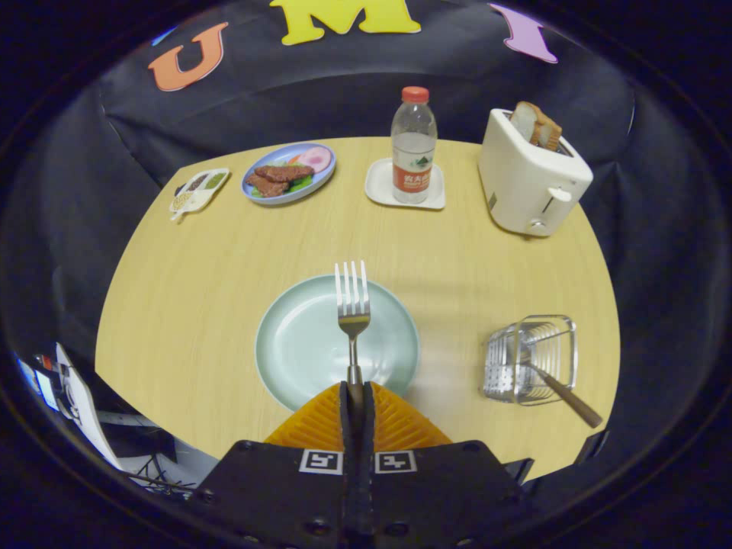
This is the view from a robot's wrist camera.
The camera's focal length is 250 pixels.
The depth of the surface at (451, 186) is 410 millimeters.
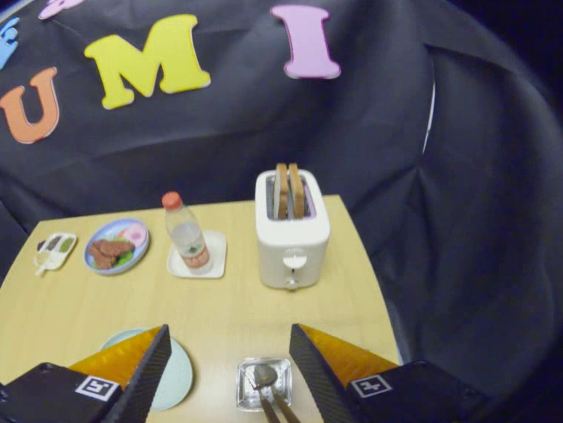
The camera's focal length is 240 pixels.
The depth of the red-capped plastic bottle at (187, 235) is 390 millimeters.
